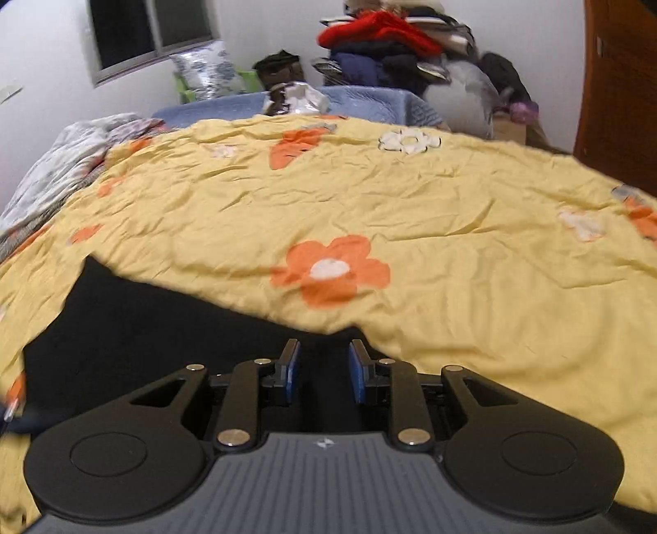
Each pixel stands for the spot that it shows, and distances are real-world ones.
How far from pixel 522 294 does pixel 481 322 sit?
48 millimetres

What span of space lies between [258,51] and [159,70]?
101.7cm

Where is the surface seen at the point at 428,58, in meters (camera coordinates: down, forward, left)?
(-1.226, 1.343, -0.577)

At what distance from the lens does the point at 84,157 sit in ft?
2.520

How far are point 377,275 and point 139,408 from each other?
20.0 cm

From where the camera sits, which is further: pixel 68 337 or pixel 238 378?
pixel 68 337

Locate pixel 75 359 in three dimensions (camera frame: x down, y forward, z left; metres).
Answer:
(0.075, 0.199, 0.224)

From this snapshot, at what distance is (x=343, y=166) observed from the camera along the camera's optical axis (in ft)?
1.312

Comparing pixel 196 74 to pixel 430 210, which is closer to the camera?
pixel 430 210

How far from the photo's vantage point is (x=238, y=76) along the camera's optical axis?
1.864 meters

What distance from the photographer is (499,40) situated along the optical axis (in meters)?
1.338

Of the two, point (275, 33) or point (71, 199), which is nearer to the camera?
point (71, 199)

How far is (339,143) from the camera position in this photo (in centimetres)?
46.7

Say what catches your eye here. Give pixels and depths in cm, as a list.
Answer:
- pants (135,327): 21.8 cm

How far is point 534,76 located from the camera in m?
1.370

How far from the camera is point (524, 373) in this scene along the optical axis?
154 mm

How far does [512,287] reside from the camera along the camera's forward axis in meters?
0.206

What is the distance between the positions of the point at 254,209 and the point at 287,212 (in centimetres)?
4.6
